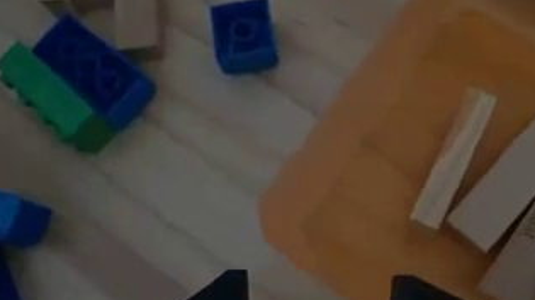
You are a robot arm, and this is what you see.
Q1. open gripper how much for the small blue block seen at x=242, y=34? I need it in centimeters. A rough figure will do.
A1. A grasp on the small blue block seen at x=242, y=34 requires a jaw opening of about 3 cm.

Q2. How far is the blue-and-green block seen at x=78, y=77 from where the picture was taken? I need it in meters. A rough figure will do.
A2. The depth of the blue-and-green block seen at x=78, y=77 is 0.30 m.

